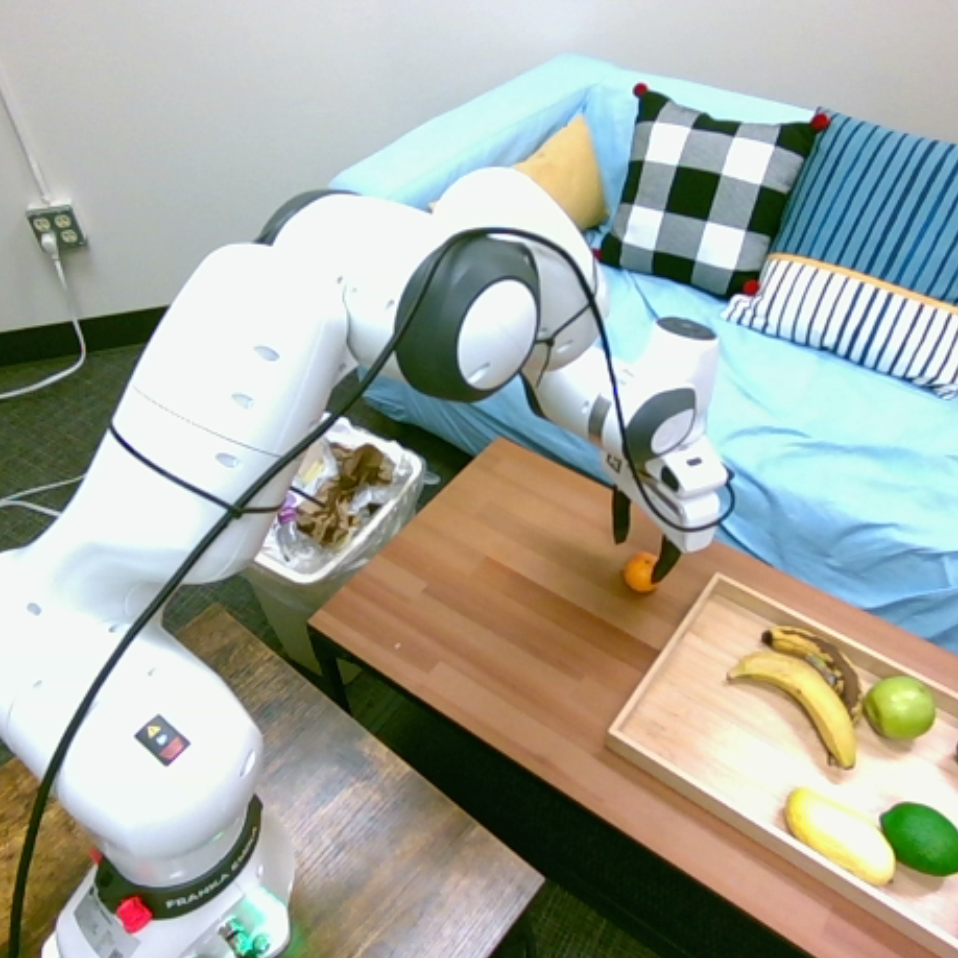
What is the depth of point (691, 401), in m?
0.890
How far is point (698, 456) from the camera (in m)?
0.975
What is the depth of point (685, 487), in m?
0.949
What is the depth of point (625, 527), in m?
1.147
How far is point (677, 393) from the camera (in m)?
0.879
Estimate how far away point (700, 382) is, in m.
0.915
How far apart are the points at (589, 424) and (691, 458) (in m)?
0.152
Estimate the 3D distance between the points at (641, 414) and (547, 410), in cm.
11.6
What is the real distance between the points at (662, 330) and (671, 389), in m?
0.070
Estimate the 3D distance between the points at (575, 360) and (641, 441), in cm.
21.1
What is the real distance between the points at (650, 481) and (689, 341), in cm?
20.8
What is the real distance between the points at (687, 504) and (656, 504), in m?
0.073
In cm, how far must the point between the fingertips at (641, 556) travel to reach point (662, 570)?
5.3
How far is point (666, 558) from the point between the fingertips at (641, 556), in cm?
7.2
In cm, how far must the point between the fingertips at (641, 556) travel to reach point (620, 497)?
8.5
